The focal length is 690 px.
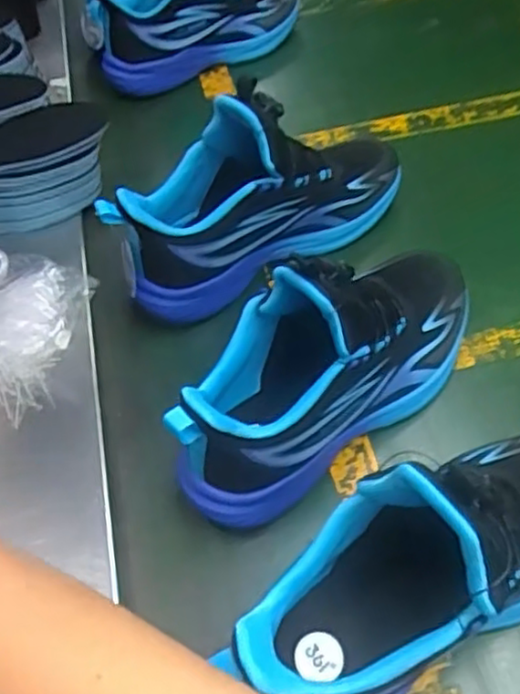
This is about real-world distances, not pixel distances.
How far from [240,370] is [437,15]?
2.096 feet

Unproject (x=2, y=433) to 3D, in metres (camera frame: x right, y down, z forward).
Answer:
(-0.198, 0.066, 0.534)

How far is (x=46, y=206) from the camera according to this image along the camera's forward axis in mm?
640

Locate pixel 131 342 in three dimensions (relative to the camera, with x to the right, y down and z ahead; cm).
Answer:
(-11.1, -0.5, 60.0)

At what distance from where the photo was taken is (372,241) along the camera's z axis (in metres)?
0.676

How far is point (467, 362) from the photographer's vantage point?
57.1 centimetres

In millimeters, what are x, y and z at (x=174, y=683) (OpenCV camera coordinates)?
(-32, 123, 264)

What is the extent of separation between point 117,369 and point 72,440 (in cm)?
9.1

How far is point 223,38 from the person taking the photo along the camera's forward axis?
815 mm

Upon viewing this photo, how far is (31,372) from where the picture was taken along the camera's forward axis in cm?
54.5

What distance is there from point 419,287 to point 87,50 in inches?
22.46

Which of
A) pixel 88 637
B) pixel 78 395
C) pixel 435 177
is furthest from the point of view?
pixel 435 177

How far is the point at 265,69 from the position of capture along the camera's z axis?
33.38 inches

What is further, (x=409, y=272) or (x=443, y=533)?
(x=409, y=272)

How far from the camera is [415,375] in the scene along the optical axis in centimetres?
51.7

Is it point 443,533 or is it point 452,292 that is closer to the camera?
point 443,533

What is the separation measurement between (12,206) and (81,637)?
1.548 feet

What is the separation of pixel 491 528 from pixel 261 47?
70.2cm

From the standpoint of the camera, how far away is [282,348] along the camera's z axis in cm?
50.6

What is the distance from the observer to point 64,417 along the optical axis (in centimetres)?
53.1

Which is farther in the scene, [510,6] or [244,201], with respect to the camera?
[510,6]

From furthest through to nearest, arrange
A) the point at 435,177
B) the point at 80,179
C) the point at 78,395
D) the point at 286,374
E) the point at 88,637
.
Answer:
the point at 435,177 > the point at 80,179 > the point at 78,395 > the point at 286,374 > the point at 88,637

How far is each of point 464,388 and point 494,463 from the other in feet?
0.347
